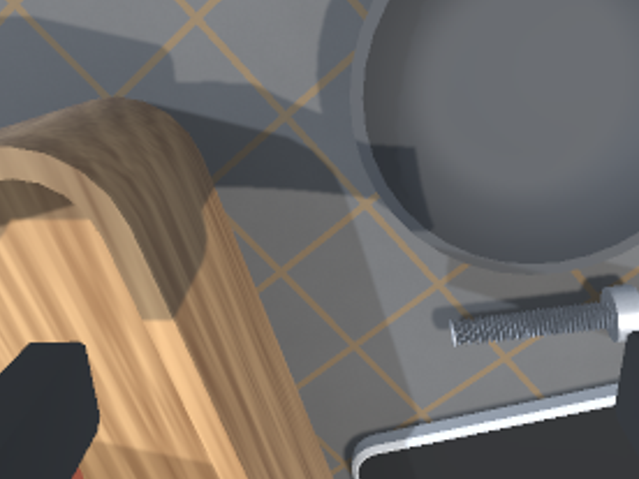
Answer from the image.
- Is the bowl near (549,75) less than 7 centimetres from the gripper's fingertips? True or false?
- false
- Determine the left-right offset of the bolt from the fingertips. Answer in centimeters. Use a full sentence.
- Compared with the fingertips, the bolt sits off to the side by 7.0 centimetres right.
- Sideways, where's the bin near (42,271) compared to the fingertips in centimeters? Use a full sentence.
- Laterally, the bin lies away from the gripper tips by 9.0 centimetres left.
- From the wrist camera view, how far is point (436,320) from the fingertips in centimeters? Use a full sentence.
- The distance from the fingertips to point (436,320) is 9.4 centimetres.
- Should the TCP slide left or right to align with point (100,373)? Use a full sentence.
- To line up with point (100,373), the gripper must shift left.
- The bin — how far ahead of the fingertips along the approach axis in centimeters? Use a full sentence.
- The approach depth from the fingertips to the bin is about 8.4 centimetres.
- How far is the bolt in front of your fingers, counting only the gripper's forward direction in centimeters? Use a full sentence.
- The gripper's remaining advance to be level with the bolt is 6.8 centimetres.
